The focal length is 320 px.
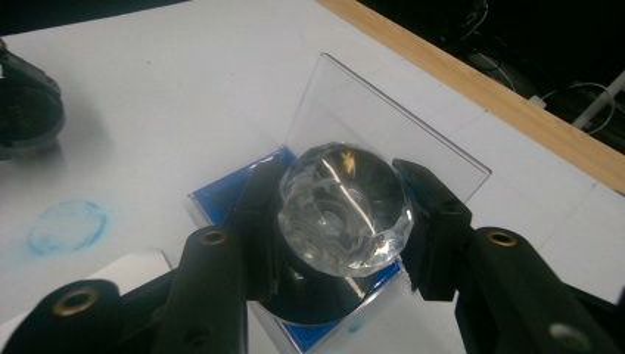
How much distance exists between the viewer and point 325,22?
0.451 metres

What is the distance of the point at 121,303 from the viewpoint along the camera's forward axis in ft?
0.199

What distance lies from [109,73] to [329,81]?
258 millimetres

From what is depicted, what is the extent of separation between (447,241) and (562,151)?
1.194ft

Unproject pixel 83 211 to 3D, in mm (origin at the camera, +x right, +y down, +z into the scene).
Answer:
(-169, 26, 235)

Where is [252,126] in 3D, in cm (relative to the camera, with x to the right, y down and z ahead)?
(-5.7, -4.9, 30.7)

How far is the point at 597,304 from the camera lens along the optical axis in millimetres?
60

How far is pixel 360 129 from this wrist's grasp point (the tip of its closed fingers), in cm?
11.8

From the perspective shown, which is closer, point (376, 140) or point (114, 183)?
point (376, 140)

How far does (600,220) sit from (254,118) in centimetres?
31.7

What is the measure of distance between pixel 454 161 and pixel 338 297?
0.121 meters

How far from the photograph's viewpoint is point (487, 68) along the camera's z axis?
1714 millimetres

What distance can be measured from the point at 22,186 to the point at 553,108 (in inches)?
74.96

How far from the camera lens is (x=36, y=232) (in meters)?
0.222

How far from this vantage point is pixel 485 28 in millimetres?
1688

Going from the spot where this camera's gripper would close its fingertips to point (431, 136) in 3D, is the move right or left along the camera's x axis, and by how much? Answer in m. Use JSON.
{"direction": "right", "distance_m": 0.061}

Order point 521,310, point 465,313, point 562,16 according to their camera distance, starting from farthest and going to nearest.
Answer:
point 562,16, point 465,313, point 521,310

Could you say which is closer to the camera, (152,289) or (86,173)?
(152,289)

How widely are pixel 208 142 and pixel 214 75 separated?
0.340ft

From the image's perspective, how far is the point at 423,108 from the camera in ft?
1.137

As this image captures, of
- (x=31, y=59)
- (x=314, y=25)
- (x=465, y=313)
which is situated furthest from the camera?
(x=314, y=25)

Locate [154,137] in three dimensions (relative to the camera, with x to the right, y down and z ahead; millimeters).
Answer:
(-142, -35, 286)

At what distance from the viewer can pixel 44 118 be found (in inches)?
8.99

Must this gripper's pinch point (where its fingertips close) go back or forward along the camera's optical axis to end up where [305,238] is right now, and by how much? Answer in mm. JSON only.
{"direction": "back", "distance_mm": 30}

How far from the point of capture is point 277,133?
303 mm

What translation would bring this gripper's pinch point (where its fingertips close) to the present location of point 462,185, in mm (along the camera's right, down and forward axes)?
(77, -2, 70)

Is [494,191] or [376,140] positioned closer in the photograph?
[376,140]
